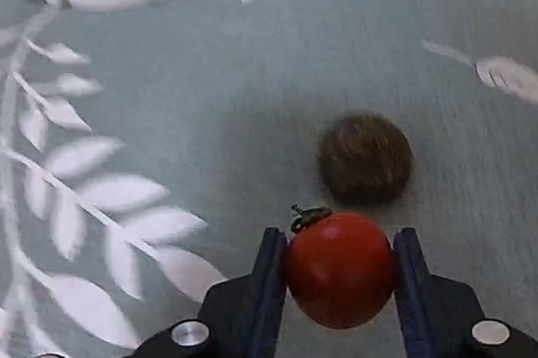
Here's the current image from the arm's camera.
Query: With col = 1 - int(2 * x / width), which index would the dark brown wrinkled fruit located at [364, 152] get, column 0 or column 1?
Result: column 0
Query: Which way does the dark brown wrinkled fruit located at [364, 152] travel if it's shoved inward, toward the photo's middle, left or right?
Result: left
